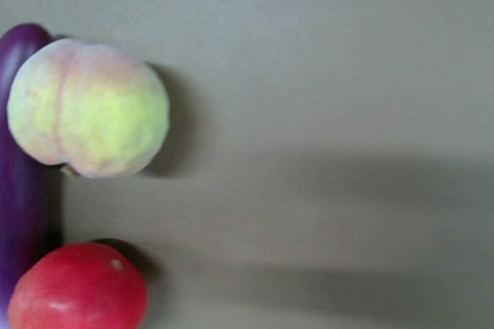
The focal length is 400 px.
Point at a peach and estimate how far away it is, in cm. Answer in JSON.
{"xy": [88, 107], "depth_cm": 19.3}
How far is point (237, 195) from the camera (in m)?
0.27
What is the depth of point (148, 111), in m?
0.21
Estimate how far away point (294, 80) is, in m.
0.25
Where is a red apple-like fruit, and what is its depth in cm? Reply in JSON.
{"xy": [81, 297], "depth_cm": 23.5}
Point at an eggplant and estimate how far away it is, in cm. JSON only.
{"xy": [10, 181], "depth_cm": 24.5}
